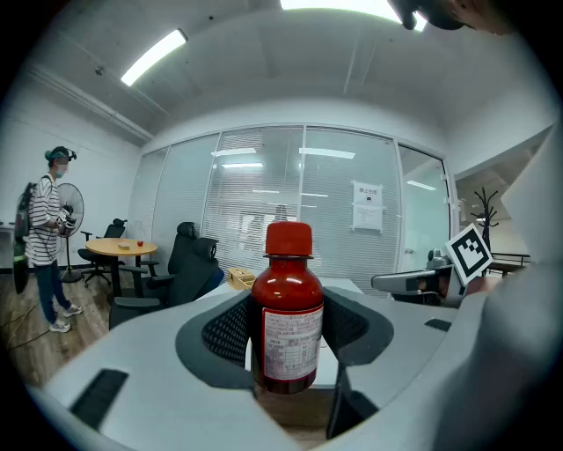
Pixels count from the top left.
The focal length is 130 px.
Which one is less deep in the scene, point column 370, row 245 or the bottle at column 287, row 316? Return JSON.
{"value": "bottle at column 287, row 316"}
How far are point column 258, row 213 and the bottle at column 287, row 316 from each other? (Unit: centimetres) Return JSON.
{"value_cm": 126.0}
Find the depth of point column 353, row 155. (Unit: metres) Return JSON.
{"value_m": 1.201}
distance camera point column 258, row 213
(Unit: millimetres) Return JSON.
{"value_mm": 1291}
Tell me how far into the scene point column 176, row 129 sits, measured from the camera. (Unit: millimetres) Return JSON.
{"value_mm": 1511}
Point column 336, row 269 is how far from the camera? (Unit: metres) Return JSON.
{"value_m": 1.157}
